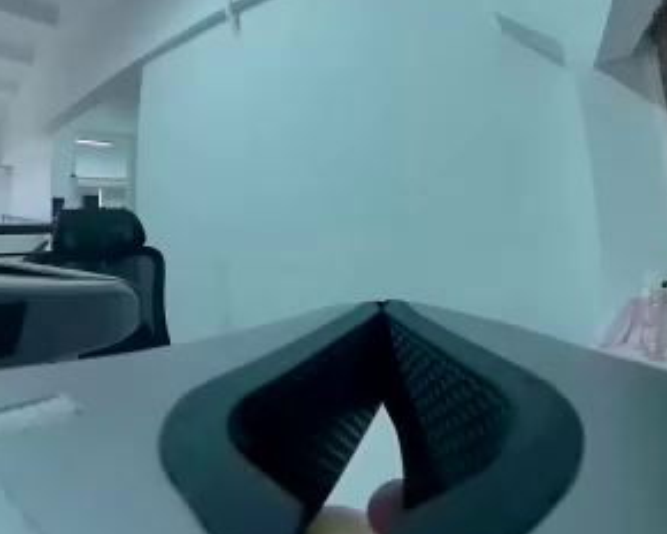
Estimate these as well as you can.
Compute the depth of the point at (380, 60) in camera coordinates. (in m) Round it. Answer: 1.01 meters
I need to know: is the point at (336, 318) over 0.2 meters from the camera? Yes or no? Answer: no
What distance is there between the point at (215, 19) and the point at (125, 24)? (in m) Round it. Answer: 1.15 meters
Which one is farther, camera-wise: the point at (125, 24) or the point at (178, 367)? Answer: the point at (125, 24)
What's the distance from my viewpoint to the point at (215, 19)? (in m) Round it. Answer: 1.43 meters
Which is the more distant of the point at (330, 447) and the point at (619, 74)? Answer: the point at (619, 74)
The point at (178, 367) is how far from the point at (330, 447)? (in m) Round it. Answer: 0.05 meters
